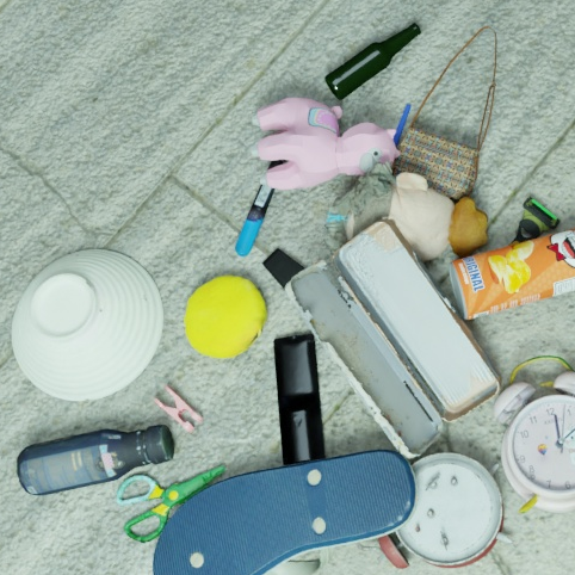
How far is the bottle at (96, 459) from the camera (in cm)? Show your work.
Edge pixels: (17, 475), (175, 441)
Real size across the view ≈ 17.0 cm
Size in pixels = √((175 − 17)² + (475 − 441)²) = 162 px
Focal length ≈ 1090 px
Depth = focal length × real size / size in pixels = 1090 × 17.0 / 162 = 114.4 cm
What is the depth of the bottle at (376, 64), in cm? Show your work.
Edge pixels: (329, 90), (419, 26)
Real size across the view ≈ 12.6 cm
Size in pixels = √((419 − 329)² + (90 − 26)²) = 110 px
Depth = focal length × real size / size in pixels = 1090 × 12.6 / 110 = 124.9 cm
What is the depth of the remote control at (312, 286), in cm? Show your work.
Edge pixels: (275, 248), (327, 320)
Real size across the view ≈ 9.7 cm
Size in pixels = √((327 − 275)² + (320 − 248)²) = 89 px
Depth = focal length × real size / size in pixels = 1090 × 9.7 / 89 = 118.8 cm
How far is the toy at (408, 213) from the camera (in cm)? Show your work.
Edge pixels: (338, 203), (486, 238)
Real size across the view ≈ 16.2 cm
Size in pixels = √((486 − 338)² + (238 − 203)²) = 152 px
Depth = focal length × real size / size in pixels = 1090 × 16.2 / 152 = 116.2 cm
